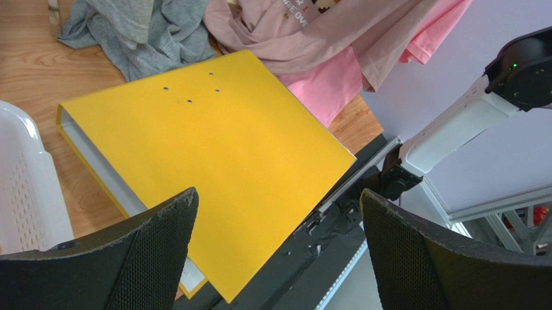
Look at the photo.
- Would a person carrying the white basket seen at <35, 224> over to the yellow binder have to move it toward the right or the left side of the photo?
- Right
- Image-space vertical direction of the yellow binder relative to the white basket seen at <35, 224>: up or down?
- Up
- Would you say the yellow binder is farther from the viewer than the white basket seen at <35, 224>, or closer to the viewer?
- Farther
